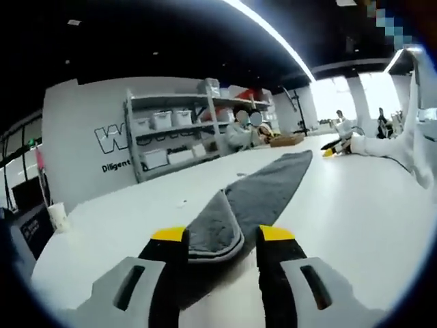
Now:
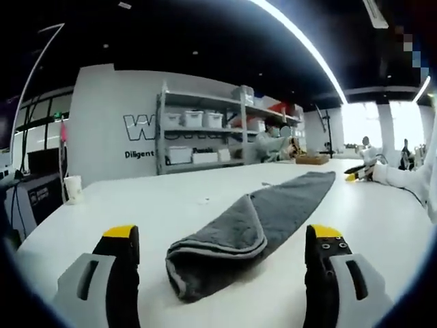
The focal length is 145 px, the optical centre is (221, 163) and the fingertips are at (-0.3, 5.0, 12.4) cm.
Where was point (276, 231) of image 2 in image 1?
[255, 224]
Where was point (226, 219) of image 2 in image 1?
[202, 220]
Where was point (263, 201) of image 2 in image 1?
[240, 192]
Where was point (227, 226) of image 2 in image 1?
[203, 228]
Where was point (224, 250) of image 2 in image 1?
[201, 255]
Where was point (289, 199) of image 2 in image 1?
[266, 186]
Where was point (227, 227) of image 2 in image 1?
[203, 229]
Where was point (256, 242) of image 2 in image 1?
[232, 241]
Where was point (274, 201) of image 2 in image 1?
[252, 191]
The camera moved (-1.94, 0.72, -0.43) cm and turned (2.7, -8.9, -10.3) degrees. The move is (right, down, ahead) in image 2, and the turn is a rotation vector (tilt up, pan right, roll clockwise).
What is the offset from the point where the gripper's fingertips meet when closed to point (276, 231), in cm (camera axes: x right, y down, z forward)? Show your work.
In image 1: (255, 224)
Lens distortion: too large to triangulate
Depth ≈ 19.4 cm
Right of the camera ≈ 8.6 cm
Down from the camera ≈ 10.4 cm
Offset = (right, down, depth) - fingertips = (8.6, 10.4, 19.4) - (-0.3, 5.0, 12.4) = (8.9, 5.4, 7.0) cm
Would the fingertips close on that exact spot? no
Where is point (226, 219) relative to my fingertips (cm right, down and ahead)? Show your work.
In image 1: (202, 220)
Lens distortion: too large to triangulate
Depth ≈ 22.2 cm
Right of the camera ≈ 0.8 cm
Down from the camera ≈ 9.1 cm
Offset = (right, down, depth) - fingertips = (0.8, 9.1, 22.2) - (-0.3, 5.0, 12.4) = (1.1, 4.1, 9.8) cm
Would the fingertips close on that exact spot? no
